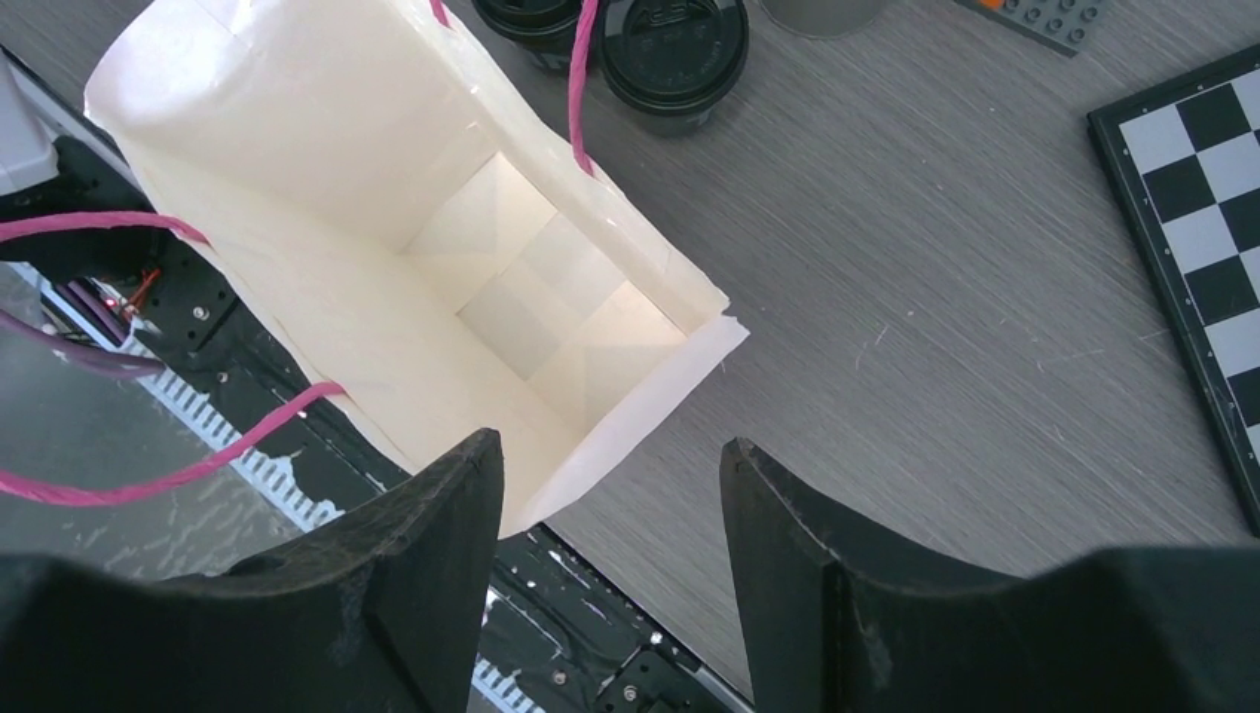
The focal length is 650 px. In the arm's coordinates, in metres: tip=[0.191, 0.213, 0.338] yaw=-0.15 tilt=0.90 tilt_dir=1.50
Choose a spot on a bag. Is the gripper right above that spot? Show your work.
Bag: at (465, 285)
Spot straight below the gripper: (633, 421)
Offset right in the image: about -0.146 m
Offset up in the image: about 0.085 m
Image right, in the arm's axes = (cos(yaw), sin(yaw)) = (cos(-0.15), sin(-0.15)) = (0.989, -0.149)
Image up, in the arm's axes = (-sin(yaw), cos(yaw)) = (0.149, 0.989)
Move = offset right * image right + offset up * image up = -0.146 * (0.989, -0.149) + 0.085 * (0.149, 0.989) = (-0.132, 0.106) m
Target = tip + move = (0.191, 0.213) + (-0.132, 0.106) = (0.059, 0.319) m
Distance to move = sqrt((-0.132)^2 + 0.106^2) = 0.169 m
Lined up (within 0.02 m)? 0.169 >= 0.02, so no
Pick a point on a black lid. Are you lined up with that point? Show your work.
Black lid: at (670, 40)
Spot straight below the gripper: (633, 421)
Offset right in the image: about 0.011 m
Offset up in the image: about 0.210 m
Image right, in the arm's axes = (cos(yaw), sin(yaw)) = (cos(-0.15), sin(-0.15)) = (0.989, -0.149)
Image up, in the arm's axes = (-sin(yaw), cos(yaw)) = (0.149, 0.989)
Move = offset right * image right + offset up * image up = 0.011 * (0.989, -0.149) + 0.210 * (0.149, 0.989) = (0.042, 0.206) m
Target = tip + move = (0.191, 0.213) + (0.042, 0.206) = (0.233, 0.419) m
Distance to move = sqrt(0.042^2 + 0.206^2) = 0.210 m
Lined up (within 0.02 m)? 0.210 >= 0.02, so no
